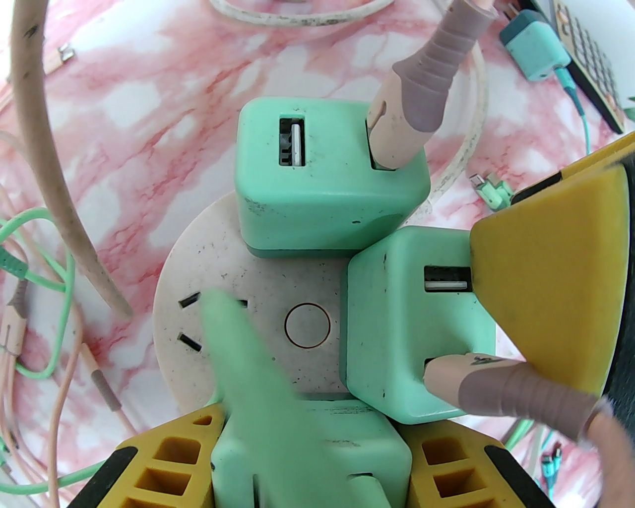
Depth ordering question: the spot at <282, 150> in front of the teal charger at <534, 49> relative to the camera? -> yes
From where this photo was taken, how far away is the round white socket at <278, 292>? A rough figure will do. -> ~10 cm
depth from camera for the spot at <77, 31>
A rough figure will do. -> ~13 cm
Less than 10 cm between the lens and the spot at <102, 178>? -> no
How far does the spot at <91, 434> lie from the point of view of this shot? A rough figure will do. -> ~11 cm
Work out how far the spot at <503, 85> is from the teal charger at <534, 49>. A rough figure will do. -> ~4 cm
